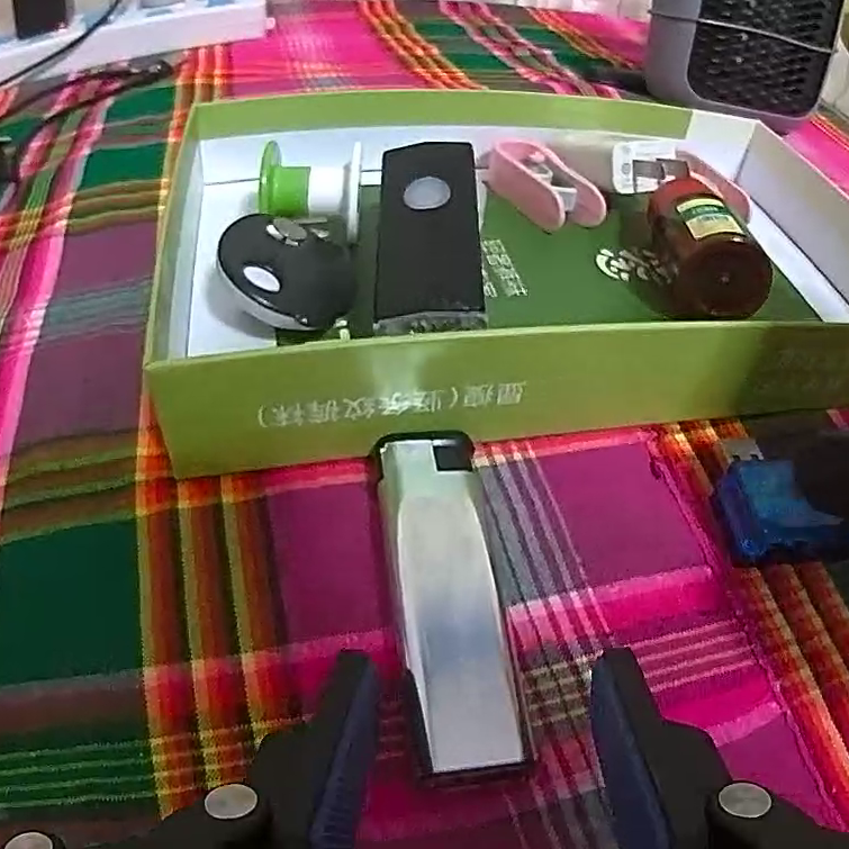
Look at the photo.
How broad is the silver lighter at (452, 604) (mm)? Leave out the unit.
20
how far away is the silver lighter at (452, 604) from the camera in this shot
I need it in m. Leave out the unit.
0.130
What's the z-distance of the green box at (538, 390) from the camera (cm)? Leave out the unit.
15.5
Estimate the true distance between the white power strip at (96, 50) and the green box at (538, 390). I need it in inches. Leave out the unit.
15.4
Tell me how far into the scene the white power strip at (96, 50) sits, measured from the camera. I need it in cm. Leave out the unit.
31.9
